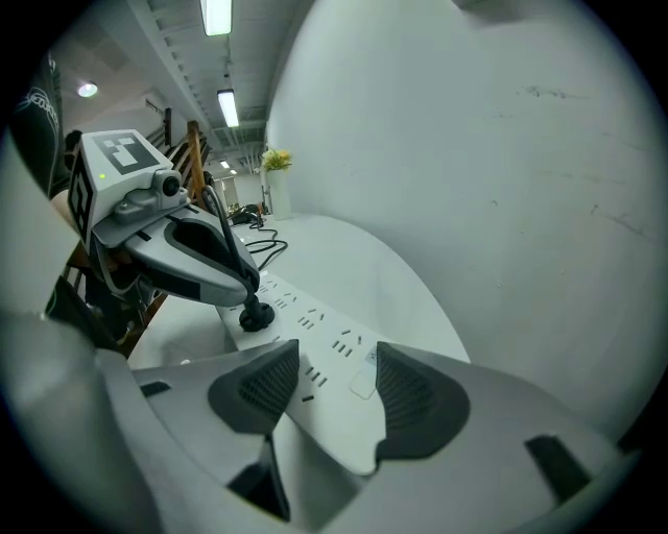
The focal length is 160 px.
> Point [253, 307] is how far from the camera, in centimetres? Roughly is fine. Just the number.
13
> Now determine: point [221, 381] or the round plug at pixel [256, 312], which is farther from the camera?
round plug at pixel [256, 312]
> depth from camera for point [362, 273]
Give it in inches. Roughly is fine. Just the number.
11
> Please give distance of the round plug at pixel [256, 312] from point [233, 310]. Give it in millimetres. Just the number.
49
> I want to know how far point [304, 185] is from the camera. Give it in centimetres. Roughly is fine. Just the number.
99
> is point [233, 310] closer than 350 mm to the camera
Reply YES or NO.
YES.
